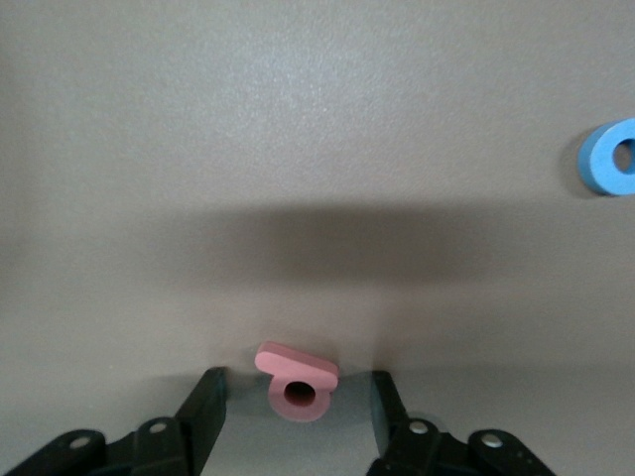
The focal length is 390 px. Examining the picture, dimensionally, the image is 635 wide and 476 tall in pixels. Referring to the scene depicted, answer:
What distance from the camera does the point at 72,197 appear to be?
13.9 centimetres

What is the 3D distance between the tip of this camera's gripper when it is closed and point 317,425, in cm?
1.8

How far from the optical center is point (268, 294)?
0.469 ft

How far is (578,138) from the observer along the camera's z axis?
12.8 centimetres

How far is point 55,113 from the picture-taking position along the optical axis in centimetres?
13.3

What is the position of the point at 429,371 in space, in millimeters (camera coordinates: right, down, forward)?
(42, 49, 147)

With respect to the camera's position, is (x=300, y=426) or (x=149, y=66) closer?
(x=149, y=66)

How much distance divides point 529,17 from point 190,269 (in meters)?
0.142

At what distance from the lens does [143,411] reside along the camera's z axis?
0.509 feet

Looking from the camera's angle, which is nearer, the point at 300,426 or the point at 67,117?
the point at 67,117

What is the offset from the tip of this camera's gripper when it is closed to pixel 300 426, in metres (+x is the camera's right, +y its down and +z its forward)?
(0.002, 0.012, -0.011)

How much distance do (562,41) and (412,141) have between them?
56 mm

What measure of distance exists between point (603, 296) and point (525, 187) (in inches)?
1.98

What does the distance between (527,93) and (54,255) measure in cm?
17.8

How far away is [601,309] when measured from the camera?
139mm

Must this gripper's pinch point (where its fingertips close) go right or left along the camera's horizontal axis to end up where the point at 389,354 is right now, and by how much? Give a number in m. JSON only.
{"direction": "right", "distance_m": 0.036}

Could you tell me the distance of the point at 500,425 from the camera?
0.493ft

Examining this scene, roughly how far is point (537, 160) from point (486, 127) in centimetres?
2.1

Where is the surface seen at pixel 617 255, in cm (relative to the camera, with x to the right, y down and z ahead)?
(10.5, 0.5, 13.5)

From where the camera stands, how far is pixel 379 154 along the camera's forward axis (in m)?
0.131

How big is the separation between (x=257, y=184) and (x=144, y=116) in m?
0.045

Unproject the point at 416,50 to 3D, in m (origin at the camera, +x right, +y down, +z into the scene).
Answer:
(0.031, -0.063, 0.124)

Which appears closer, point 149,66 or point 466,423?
point 149,66

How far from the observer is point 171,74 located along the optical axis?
129 mm
